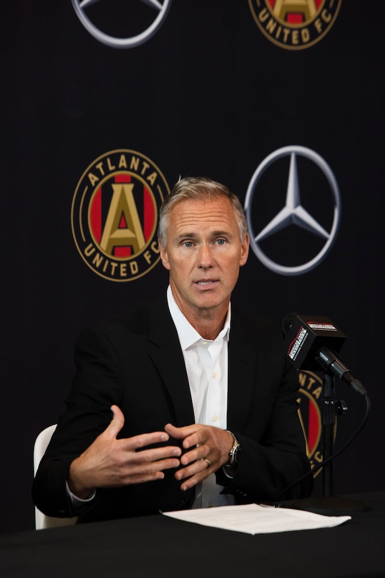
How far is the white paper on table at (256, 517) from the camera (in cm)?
314.3
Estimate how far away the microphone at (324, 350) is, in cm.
324.2
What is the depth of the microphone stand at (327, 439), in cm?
322.9
